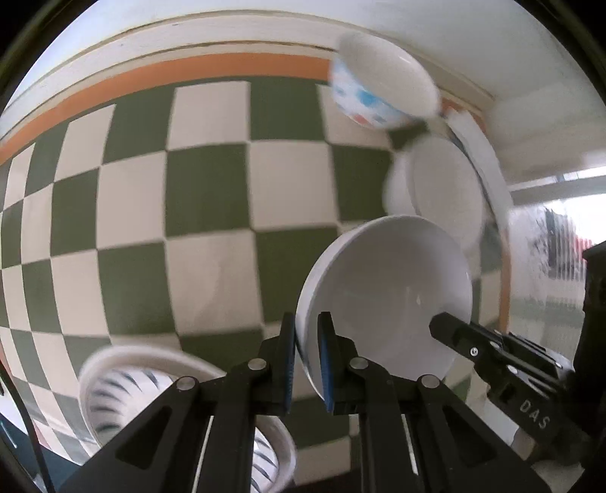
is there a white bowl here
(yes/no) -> yes
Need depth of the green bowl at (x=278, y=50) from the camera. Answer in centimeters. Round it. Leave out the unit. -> no green bowl in this image
